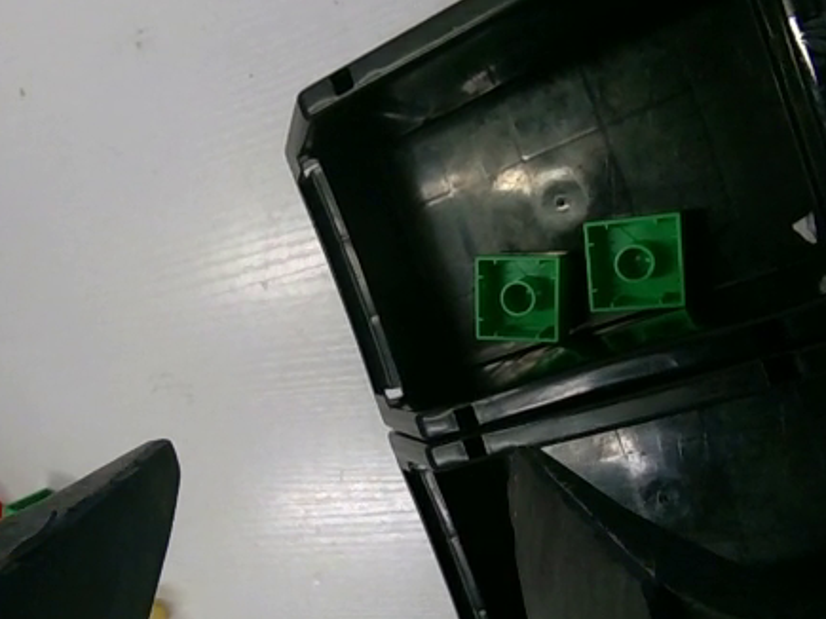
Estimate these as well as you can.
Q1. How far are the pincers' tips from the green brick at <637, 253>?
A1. 15.9 cm

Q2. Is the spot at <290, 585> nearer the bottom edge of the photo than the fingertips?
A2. yes

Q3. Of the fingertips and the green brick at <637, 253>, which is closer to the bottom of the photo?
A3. the fingertips

